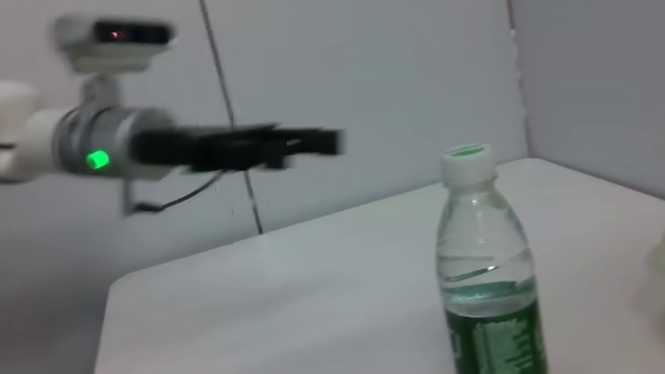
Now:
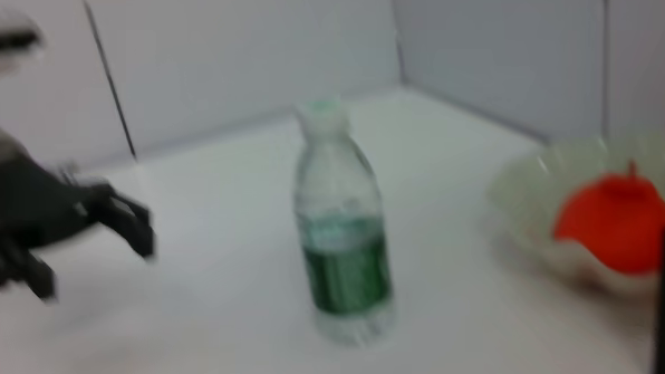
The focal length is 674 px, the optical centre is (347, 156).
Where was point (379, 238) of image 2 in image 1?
[534, 306]
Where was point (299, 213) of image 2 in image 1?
[441, 273]
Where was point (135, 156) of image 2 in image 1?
[261, 231]
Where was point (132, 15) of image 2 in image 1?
[260, 92]
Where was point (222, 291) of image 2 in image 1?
[352, 367]
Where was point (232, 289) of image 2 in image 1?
[363, 365]
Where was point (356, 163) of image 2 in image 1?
[505, 217]
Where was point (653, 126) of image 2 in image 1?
out of view
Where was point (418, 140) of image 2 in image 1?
[555, 212]
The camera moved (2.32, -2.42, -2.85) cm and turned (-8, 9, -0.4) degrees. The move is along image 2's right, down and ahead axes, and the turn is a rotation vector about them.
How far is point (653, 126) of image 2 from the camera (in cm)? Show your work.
In image 1: out of view, so can't triangulate
Estimated depth ≈ 61.6 cm
